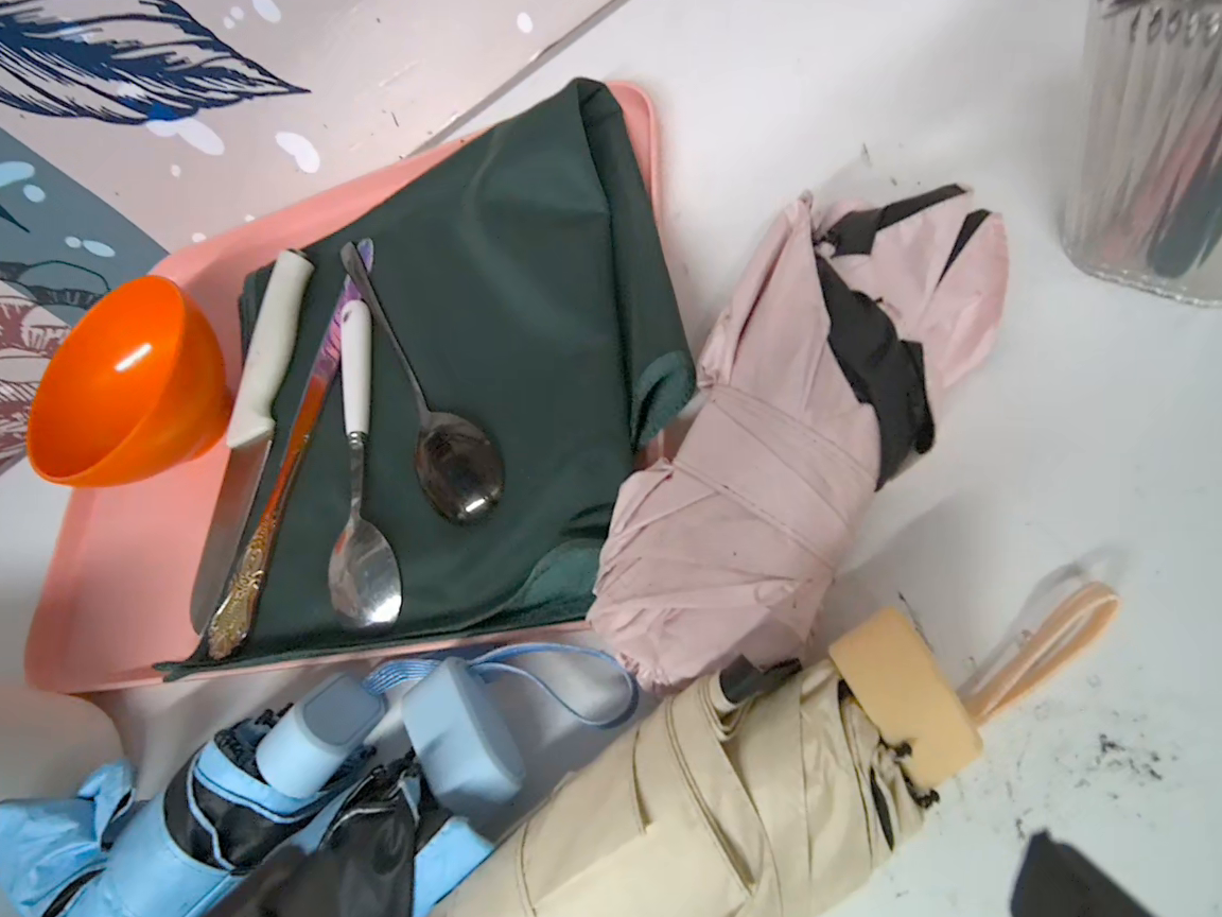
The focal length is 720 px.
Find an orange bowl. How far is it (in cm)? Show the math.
Location: (123, 382)
Edge pixels: (27, 427), (220, 346)
Size in the image = √((220 − 27)² + (427 − 346)²) = 209 px
Real size ≈ 11.8 cm
Depth = focal length × real size / size in the image = 720 × 11.8 / 209 = 40.7 cm
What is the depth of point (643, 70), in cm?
39.3
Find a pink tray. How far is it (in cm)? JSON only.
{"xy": [107, 590], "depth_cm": 40.0}
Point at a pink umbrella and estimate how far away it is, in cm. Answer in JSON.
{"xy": [760, 472], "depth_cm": 22.3}
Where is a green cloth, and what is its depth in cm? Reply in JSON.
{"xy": [527, 284], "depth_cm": 34.1}
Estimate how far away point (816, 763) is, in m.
0.191
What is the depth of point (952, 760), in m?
0.203
